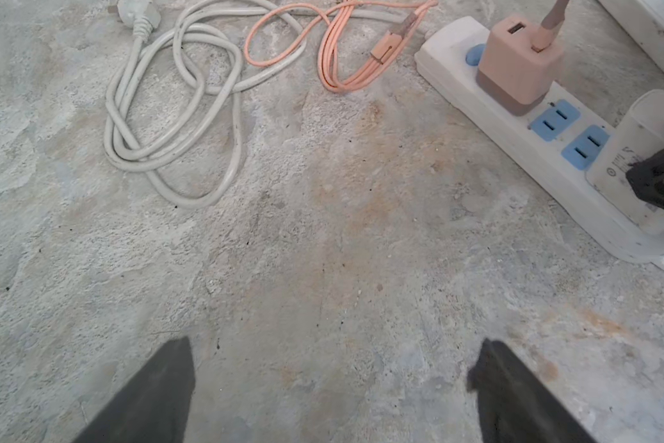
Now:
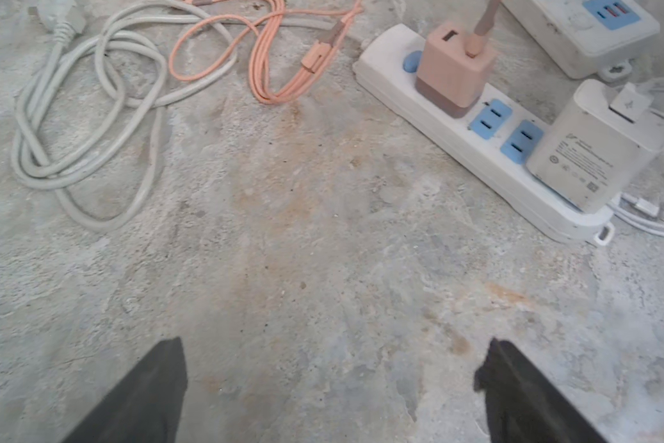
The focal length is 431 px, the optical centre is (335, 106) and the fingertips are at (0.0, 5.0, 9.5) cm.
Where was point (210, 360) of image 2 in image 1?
[286, 350]
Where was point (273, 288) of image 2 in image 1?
[349, 287]
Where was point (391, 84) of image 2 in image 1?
[452, 77]
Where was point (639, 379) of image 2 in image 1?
out of view
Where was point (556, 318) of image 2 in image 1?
[660, 356]
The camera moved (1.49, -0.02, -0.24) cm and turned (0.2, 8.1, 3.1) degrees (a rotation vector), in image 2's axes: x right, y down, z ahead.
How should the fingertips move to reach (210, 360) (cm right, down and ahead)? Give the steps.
In image 1: (286, 350)
Lens distortion: small
Without the rotation = (286, 350) rotated by (-0.2, -8.1, -3.1) degrees = (237, 362)
Disparity in x = 237 − 210 = 27 px
Pixels from centre = 237 − 335 = -98 px
Depth = (focal length × move right − pixels from centre × move ahead) ÷ disparity = (431 × 1.49 − (-98) × (-0.24)) ÷ 27 = (642.19 − 23.52) ÷ 27 = 618.67 ÷ 27 = 22.9 cm
Right of the camera ≈ -6.6 cm
Down from the camera ≈ 12.6 cm
From the fingertips = (right, down, depth) − fingertips = (-6.6, 12.6, 22.9) − (0.0, 5.0, 9.5) = (-6.6, 7.6, 13.4) cm
Would the fingertips close on that exact spot? no
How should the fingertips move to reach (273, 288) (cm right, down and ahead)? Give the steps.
In image 1: (349, 287)
Lens distortion: small
Without the rotation = (349, 287) rotated by (-0.2, -8.1, -3.1) degrees = (298, 290)
Disparity in x = 298 − 273 = 25 px
Pixels from centre = 298 − 335 = -37 px
Depth = (focal length × move right − pixels from centre × move ahead) ÷ disparity = (431 × 1.49 − (-37) × (-0.24)) ÷ 25 = (642.19 − 8.88) ÷ 25 = 633.31 ÷ 25 = 25.3 cm
Right of the camera ≈ -3.6 cm
Down from the camera ≈ 10.0 cm
From the fingertips = (right, down, depth) − fingertips = (-3.6, 10.0, 25.3) − (0.0, 5.0, 9.5) = (-3.6, 5.0, 15.8) cm
Would the fingertips close on that exact spot? no
